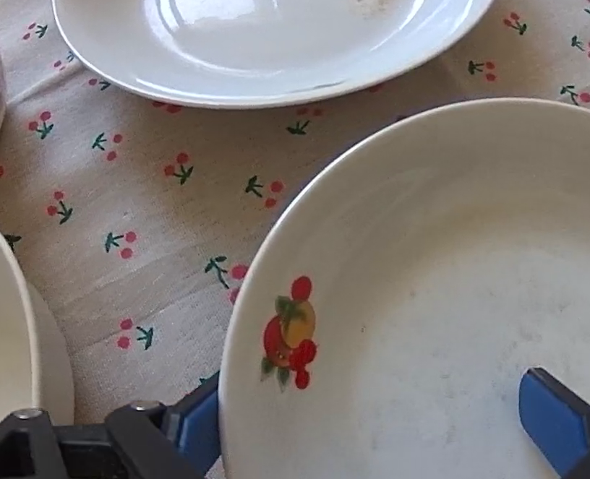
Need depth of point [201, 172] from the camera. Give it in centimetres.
19.1cm

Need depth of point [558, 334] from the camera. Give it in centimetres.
15.1cm

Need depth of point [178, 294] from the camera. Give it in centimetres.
17.6cm

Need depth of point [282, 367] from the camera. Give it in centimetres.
14.0cm

